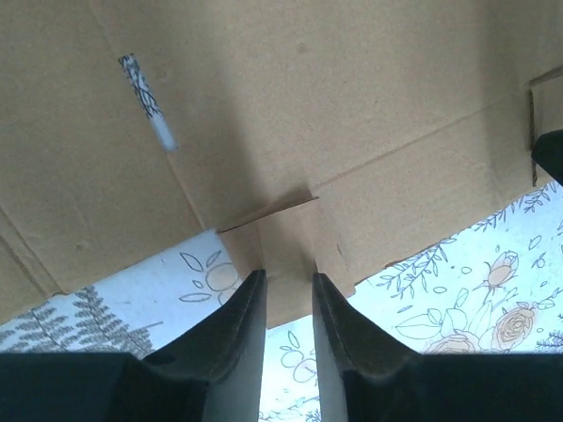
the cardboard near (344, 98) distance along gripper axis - 43 mm.
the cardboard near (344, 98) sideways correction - Right: 18 mm.
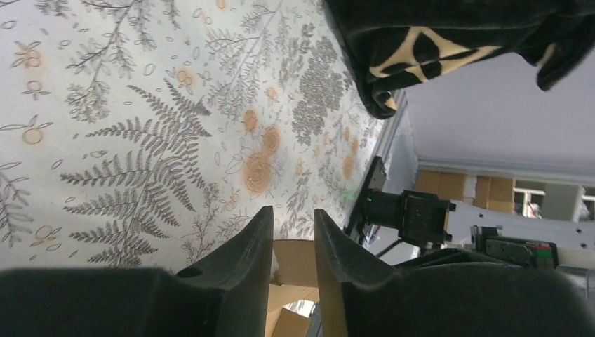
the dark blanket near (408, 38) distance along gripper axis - 303 mm.
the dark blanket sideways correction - Right: 144 mm.
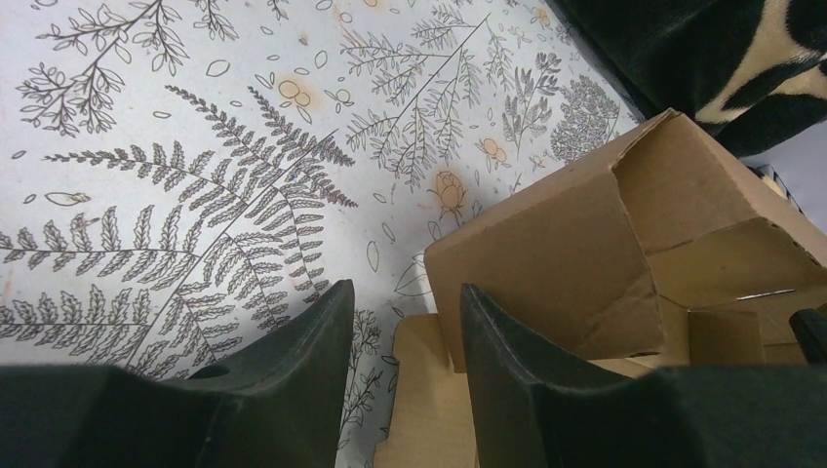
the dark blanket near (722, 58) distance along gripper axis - 195 mm.
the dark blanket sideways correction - Right: 211 mm.
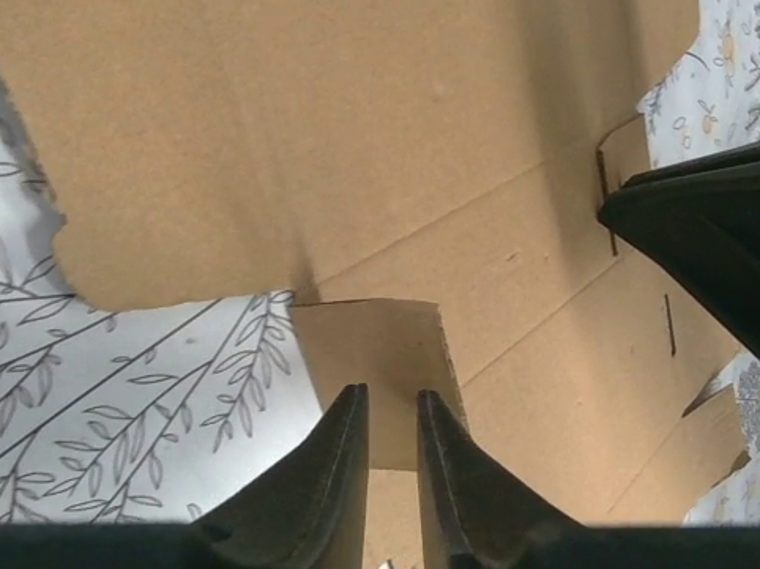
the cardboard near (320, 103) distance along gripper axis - 59 mm.
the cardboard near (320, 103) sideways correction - Left: 18 mm.
